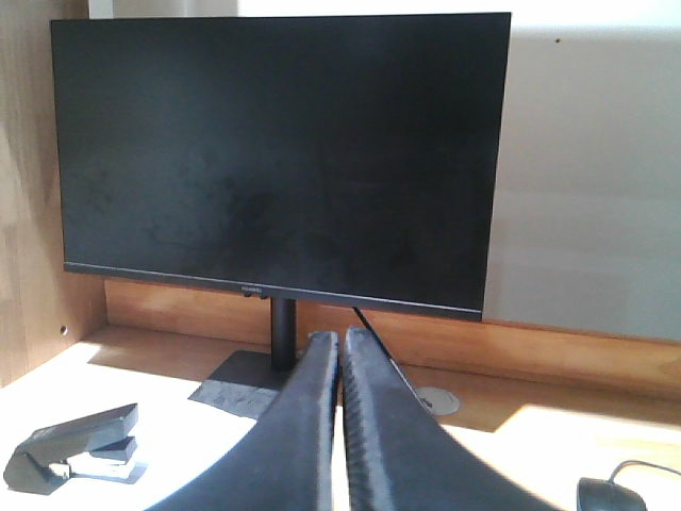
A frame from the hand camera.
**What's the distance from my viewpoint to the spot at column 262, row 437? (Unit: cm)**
around 7.5 cm

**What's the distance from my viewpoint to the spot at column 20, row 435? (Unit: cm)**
around 61.2 cm

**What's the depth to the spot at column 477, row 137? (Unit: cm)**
around 55.6 cm

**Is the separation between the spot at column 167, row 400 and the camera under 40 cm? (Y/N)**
N

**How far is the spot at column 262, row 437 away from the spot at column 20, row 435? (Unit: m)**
around 0.679 m

